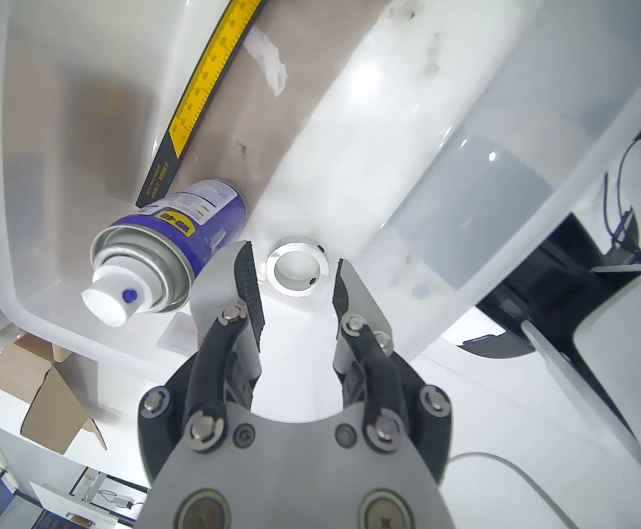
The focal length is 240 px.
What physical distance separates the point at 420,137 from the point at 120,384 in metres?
0.418

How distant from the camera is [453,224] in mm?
119

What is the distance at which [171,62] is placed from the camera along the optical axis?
0.444 ft

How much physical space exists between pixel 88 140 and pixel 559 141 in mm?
263

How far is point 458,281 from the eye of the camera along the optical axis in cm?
10.0

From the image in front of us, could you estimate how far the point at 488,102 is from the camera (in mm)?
132

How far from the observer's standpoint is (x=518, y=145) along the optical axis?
10.2 centimetres

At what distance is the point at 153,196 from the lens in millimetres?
170

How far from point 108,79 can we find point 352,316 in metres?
0.204

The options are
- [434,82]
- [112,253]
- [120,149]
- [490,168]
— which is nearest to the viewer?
[112,253]

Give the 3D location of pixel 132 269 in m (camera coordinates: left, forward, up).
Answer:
(0.061, 0.085, -0.001)

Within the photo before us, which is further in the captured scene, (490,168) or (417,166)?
(417,166)

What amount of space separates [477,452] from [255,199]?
2406 millimetres

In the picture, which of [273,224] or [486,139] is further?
[273,224]

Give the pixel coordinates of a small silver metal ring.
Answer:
(296, 288)

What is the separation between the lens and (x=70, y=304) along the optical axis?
131 millimetres

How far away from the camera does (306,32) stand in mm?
127

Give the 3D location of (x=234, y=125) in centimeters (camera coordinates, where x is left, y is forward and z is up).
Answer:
(4.4, 15.1, 9.1)

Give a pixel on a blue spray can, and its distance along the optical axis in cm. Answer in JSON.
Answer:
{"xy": [170, 246], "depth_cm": 9.4}
